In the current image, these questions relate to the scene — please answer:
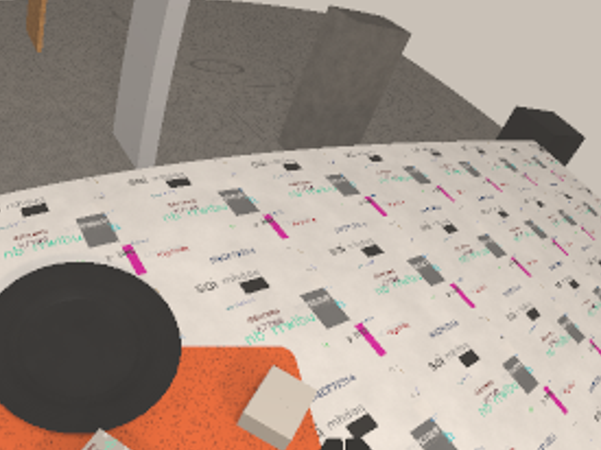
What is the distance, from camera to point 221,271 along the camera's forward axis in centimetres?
50.9

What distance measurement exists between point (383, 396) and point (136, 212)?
13.14 inches

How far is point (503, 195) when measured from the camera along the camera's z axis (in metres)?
0.92

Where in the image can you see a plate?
(79, 348)

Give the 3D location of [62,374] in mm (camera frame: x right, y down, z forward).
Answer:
(-195, 116, 354)

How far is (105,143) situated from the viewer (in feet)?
7.24

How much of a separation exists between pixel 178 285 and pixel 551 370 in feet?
1.56

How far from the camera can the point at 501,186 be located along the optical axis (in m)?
0.95

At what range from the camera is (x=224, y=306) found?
0.47 metres

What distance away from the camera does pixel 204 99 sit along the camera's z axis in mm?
2846

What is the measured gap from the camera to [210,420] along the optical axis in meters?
0.37

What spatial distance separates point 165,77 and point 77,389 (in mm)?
1735

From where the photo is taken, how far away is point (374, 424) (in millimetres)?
419

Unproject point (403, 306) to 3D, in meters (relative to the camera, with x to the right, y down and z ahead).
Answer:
(0.120, 0.095, 0.560)

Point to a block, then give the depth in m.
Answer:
(276, 409), 0.373 m

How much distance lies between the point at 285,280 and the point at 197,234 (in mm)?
111
